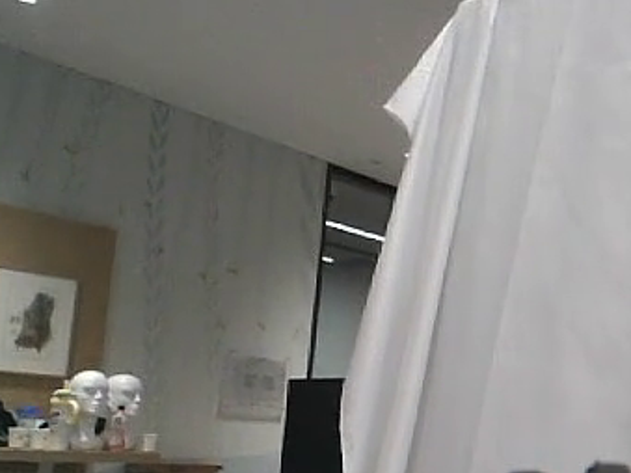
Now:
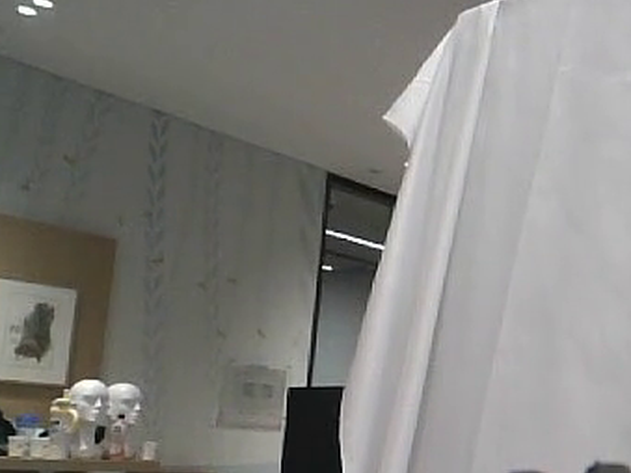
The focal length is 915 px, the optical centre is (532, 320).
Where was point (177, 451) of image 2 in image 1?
[178, 442]
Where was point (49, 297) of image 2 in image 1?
[49, 287]
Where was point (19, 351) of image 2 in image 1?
[19, 342]
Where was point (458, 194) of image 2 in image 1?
[458, 185]
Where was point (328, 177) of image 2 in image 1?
[329, 168]
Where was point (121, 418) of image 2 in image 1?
[122, 409]
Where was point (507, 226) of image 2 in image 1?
[507, 217]
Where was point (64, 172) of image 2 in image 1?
[64, 162]
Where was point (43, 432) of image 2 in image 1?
[44, 424]
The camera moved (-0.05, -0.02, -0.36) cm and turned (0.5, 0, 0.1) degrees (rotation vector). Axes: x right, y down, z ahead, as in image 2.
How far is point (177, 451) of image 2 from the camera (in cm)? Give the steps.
In image 1: (178, 442)
Lens distortion: small
Without the rotation = (178, 442) rotated by (-0.5, 0, -0.1) degrees = (178, 451)
Parallax in x = 178 − 177 = 1 px, too small to triangulate
Estimated depth ≈ 483.2 cm
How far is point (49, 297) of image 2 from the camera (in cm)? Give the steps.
In image 1: (49, 287)
Lens distortion: small
Without the rotation = (49, 287) rotated by (-0.5, 0, -0.1) degrees = (49, 296)
Parallax in y = 296 − 297 = -1 px, too small to triangulate
Estimated depth ≈ 439.5 cm
